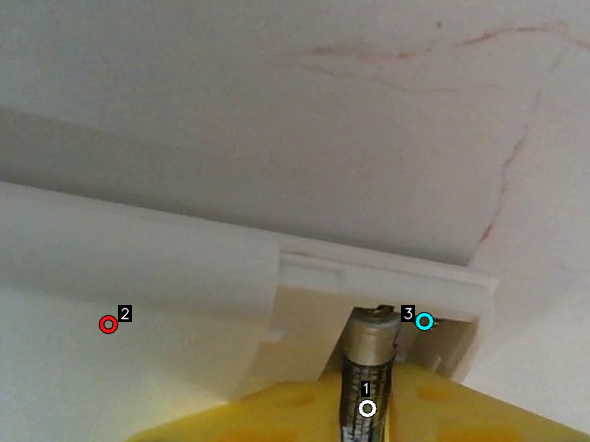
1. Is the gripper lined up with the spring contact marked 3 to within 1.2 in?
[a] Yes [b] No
a
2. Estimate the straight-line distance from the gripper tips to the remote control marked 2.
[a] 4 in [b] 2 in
b
